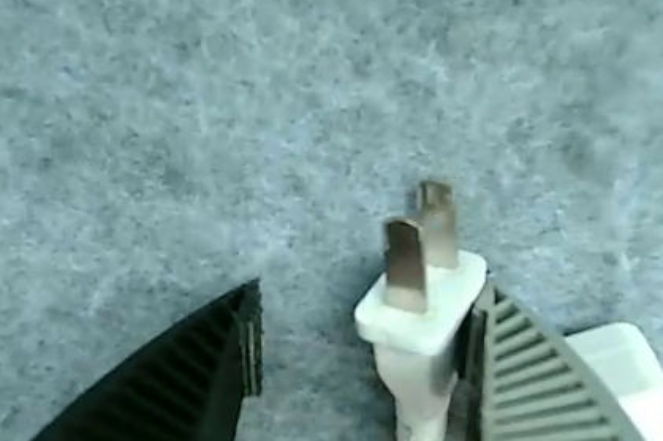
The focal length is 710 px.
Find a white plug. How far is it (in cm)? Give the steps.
Position in the image: (413, 310)
Edge pixels: (357, 309), (456, 335)
Size in pixels = sqrt((456 - 357)**2 + (335 - 309)**2) = 102 px
Real size ~ 1.6 cm
Distance from the camera = focal length * real size / size in pixels = 710 * 1.6 / 102 = 11.1 cm
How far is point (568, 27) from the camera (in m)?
0.124
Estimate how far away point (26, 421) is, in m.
0.159
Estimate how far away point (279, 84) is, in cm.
13.1
